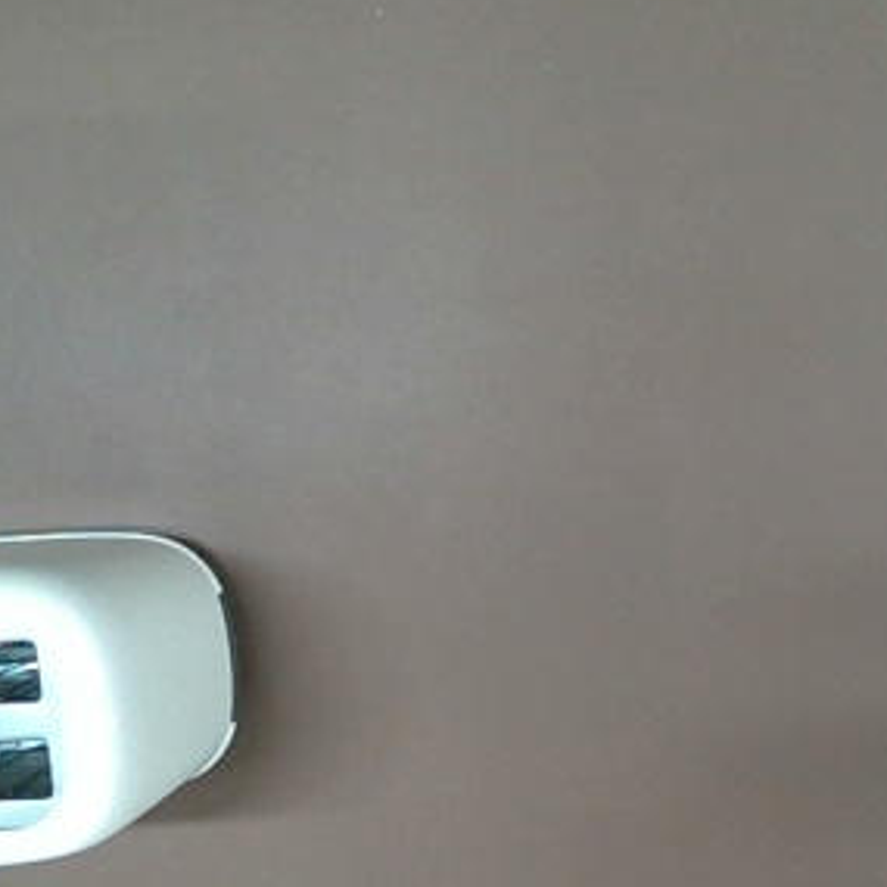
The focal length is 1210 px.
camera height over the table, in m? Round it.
0.64 meters.
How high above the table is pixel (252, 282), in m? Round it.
0.00 meters.
